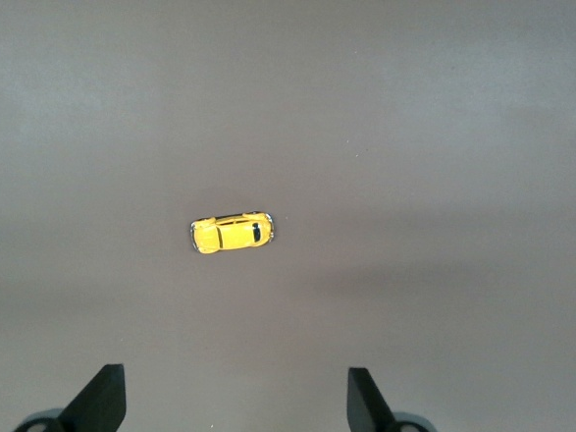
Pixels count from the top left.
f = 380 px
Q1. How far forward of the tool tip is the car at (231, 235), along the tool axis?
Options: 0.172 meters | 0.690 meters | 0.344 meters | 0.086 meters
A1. 0.344 meters

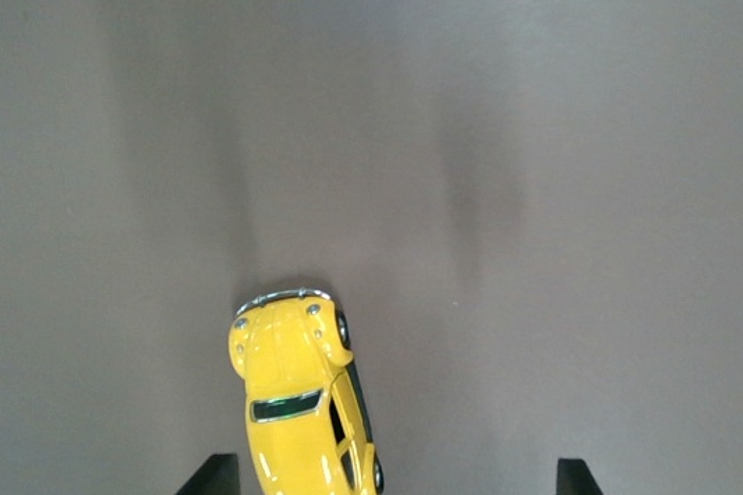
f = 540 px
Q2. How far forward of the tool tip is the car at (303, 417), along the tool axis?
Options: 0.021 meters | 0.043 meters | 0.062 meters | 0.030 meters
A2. 0.043 meters

